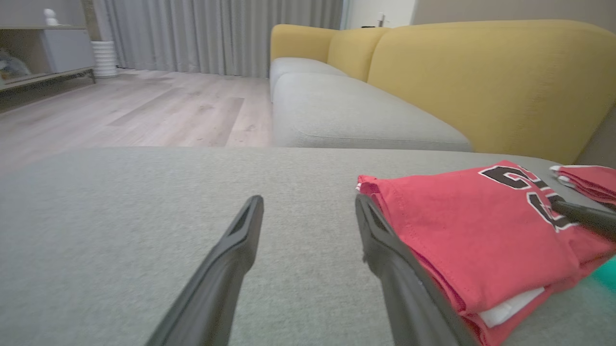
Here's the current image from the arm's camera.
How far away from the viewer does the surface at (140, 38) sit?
2.90 m
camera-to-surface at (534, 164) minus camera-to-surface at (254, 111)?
-1.41 m
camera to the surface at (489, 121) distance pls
0.67 m
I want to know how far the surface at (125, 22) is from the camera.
2.79 m
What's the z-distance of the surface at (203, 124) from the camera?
1.50 m
